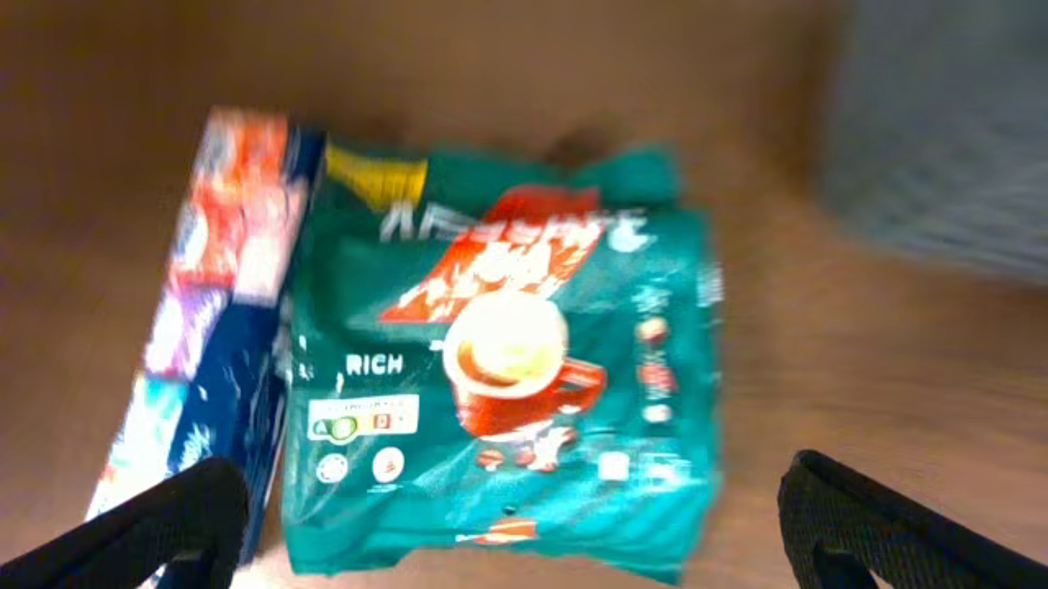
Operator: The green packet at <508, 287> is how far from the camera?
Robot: Looks like 25.0 cm.
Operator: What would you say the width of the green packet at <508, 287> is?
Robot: My estimate is 19.8 cm.
